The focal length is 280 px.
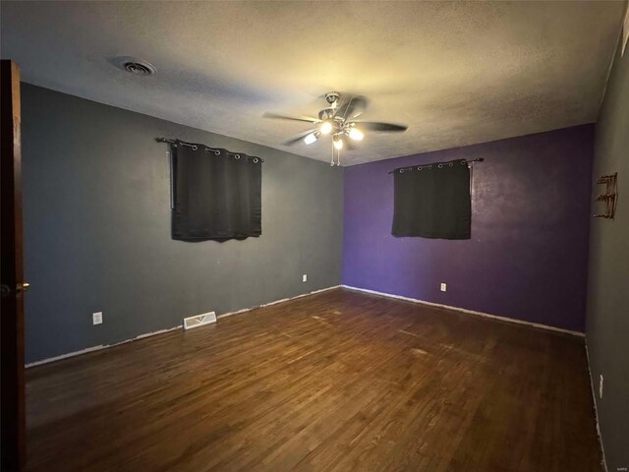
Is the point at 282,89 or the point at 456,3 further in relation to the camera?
the point at 282,89

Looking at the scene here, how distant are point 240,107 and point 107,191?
155cm

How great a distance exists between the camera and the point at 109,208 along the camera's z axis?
281cm

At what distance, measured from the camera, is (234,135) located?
369cm

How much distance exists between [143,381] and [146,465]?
3.01 ft

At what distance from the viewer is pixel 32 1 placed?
1.45m

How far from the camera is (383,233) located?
194 inches

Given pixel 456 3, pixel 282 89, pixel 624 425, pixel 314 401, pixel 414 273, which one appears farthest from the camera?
pixel 414 273

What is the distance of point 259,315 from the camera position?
152 inches

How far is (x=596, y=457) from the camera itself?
1.54m

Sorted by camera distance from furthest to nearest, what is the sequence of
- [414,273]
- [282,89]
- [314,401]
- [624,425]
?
1. [414,273]
2. [282,89]
3. [314,401]
4. [624,425]

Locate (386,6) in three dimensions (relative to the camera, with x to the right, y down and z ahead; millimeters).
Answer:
(367, -1165, 1437)

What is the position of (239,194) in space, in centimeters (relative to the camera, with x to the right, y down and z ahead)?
(-102, -57, 384)

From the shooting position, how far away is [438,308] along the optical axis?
13.9 feet

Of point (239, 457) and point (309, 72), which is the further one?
point (309, 72)

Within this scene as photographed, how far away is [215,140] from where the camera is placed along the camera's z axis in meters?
3.60

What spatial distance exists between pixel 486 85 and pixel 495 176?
190cm

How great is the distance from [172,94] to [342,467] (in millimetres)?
3021

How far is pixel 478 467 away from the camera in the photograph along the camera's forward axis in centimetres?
149

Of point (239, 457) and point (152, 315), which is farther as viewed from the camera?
point (152, 315)

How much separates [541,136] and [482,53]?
2.29 metres

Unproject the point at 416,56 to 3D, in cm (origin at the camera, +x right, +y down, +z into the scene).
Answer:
(67, -119, 187)

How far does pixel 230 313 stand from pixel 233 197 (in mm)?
1566
